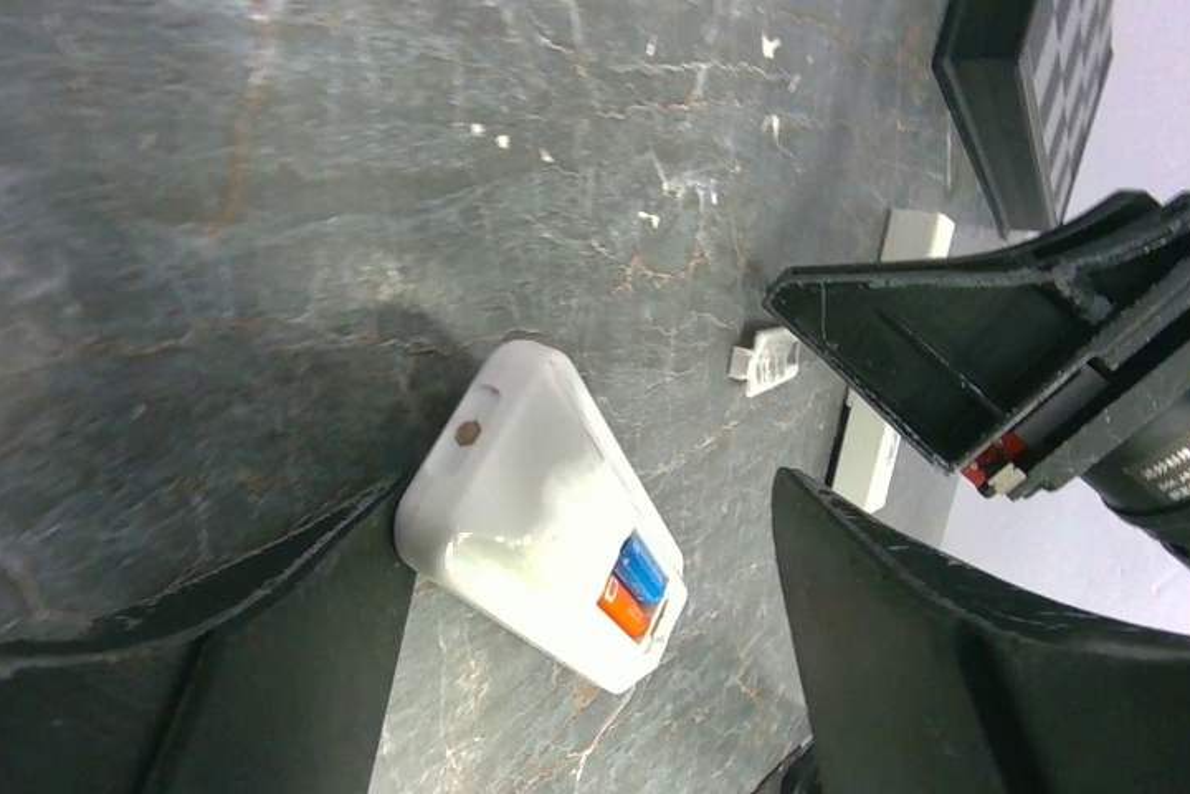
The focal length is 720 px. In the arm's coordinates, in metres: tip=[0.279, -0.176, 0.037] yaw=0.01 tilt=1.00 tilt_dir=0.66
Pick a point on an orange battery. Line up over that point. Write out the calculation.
Orange battery: pixel (618, 602)
Spot straight below the gripper: (584, 485)
Gap right in the picture ≈ 0.012 m
Gap up in the picture ≈ -0.036 m
Picture right, in the arm's axes = (cos(yaw), sin(yaw)) = (cos(0.01), sin(0.01)) = (1.000, 0.010)
Picture up, in the arm's axes = (-sin(yaw), cos(yaw)) = (-0.010, 1.000)
Move = gap right * picture right + gap up * picture up = 0.012 * (1.000, 0.010) + (-0.036) * (-0.010, 1.000) = (0.012, -0.036) m
Goal = tip + move = (0.279, -0.176) + (0.012, -0.036) = (0.291, -0.212) m
Length of the move = sqrt(0.012^2 + (-0.036)^2) = 0.038 m
Lined up already (within 0.02 m)? 0.038 >= 0.02, so no
